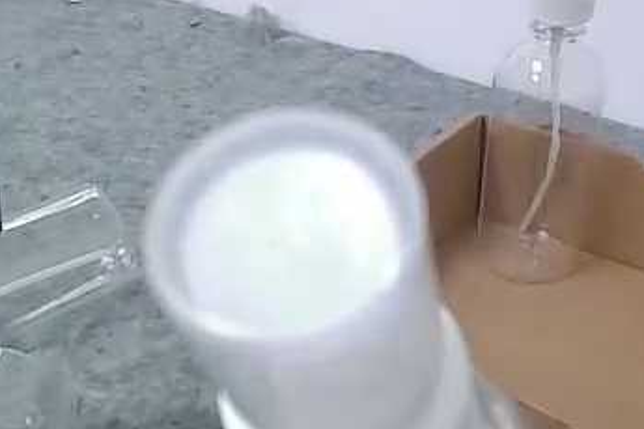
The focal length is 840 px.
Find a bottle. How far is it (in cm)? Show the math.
Location: (553, 68)
Opposite edges: (493, 87), (603, 90)
Span in pixels = √((603 - 493)² + (90 - 87)²) = 110 px
Actual span ≈ 4.1 cm
Depth = focal length · actual span / span in pixels = 840 · 4.1 / 110 = 31.3 cm
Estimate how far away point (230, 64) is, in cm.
54.2
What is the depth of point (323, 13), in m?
0.572
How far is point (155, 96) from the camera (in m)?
0.500
